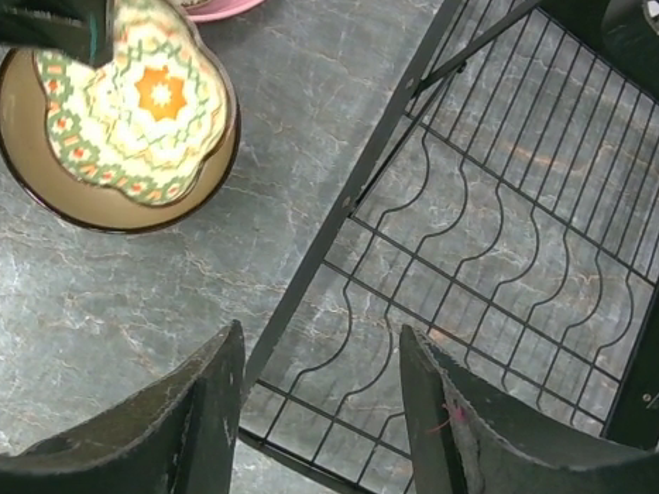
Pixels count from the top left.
the spot at (117,57) distance from lens (m): 0.278
the spot at (343,458) observed depth (m): 0.382
lens-to-spot at (467,352) distance (m): 0.410
depth at the spot at (41,462) (m): 0.063
nearer item, the spot at (474,220) vs the spot at (157,158): spot at (157,158)
range to the spot at (160,448) (m): 0.074
distance the spot at (157,158) to the spot at (467,352) (m): 0.259
the spot at (41,462)–the spot at (160,448) distance (m): 0.015
